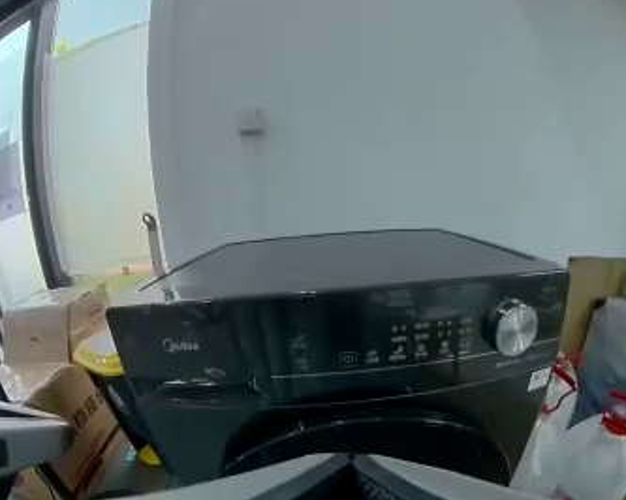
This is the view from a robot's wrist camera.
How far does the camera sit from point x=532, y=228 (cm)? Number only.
97.4
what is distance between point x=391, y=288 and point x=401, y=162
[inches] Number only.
31.5
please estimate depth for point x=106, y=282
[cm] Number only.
121.1
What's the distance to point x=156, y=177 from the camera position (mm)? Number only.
984
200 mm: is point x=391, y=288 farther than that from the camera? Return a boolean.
true
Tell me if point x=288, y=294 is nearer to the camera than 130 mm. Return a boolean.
false
